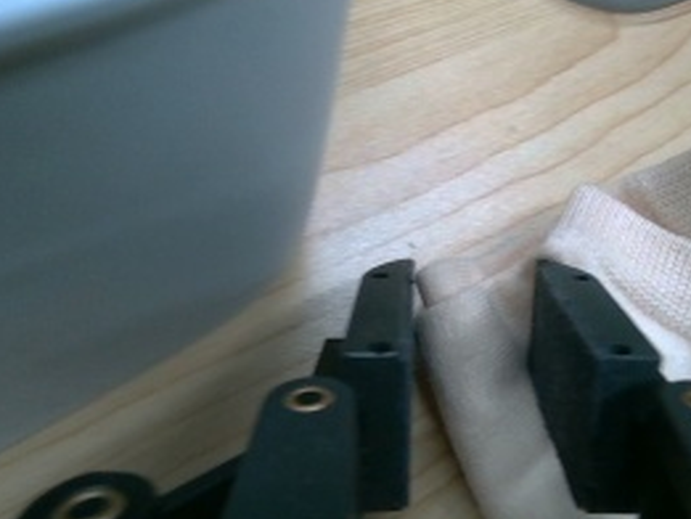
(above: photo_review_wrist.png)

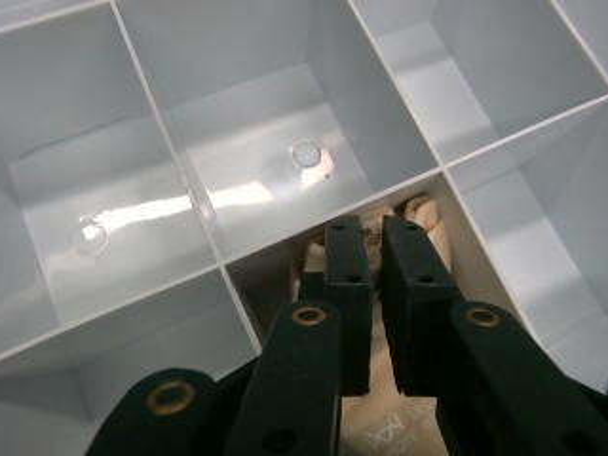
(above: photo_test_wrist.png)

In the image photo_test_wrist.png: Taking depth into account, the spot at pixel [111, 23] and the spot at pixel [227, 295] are 8.7 cm apart.
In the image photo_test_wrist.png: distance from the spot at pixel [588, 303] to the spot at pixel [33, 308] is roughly 19.6 cm
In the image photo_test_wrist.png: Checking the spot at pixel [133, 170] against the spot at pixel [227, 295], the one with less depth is the spot at pixel [227, 295].
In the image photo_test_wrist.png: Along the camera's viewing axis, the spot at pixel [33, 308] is 13.4 cm out.
